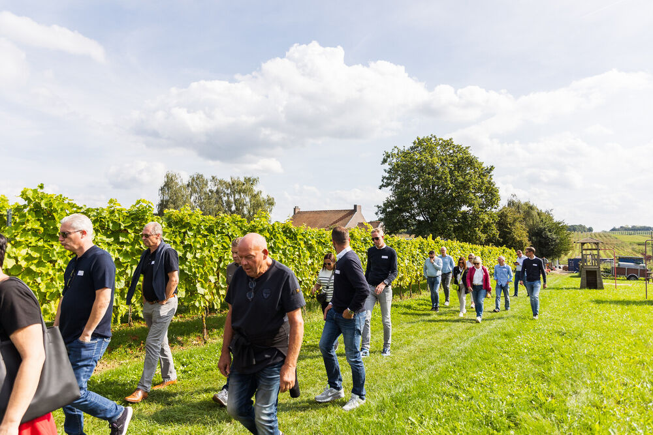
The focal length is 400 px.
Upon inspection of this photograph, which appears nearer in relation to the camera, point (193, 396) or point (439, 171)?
point (193, 396)

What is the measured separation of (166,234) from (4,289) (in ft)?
20.5

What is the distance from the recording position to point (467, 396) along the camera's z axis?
15.6 ft

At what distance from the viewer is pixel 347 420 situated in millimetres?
4230

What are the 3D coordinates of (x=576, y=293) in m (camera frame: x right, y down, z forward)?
(11.08, 3.36, 17.78)

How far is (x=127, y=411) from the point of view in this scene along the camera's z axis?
377cm

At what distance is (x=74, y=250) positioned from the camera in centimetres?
343

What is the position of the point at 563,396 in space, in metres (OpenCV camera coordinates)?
(2.80, 2.11, 4.73)

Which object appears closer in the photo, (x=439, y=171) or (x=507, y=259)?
(x=507, y=259)

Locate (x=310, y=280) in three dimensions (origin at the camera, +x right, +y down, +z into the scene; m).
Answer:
(-0.47, 1.85, 11.83)

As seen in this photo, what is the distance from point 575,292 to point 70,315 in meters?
20.2

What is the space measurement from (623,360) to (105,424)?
730cm

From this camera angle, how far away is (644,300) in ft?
47.9

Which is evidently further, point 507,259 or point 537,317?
point 507,259

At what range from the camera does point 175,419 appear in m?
4.34

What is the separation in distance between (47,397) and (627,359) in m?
7.66

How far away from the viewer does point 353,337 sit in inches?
187

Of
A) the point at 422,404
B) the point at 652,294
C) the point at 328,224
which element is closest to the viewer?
the point at 422,404

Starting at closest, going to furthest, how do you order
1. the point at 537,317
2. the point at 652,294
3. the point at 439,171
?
the point at 537,317 < the point at 652,294 < the point at 439,171

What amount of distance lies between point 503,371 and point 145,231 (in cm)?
517

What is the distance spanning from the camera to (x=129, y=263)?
24.0ft

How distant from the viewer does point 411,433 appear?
12.9 feet

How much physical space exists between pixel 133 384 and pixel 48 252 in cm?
255
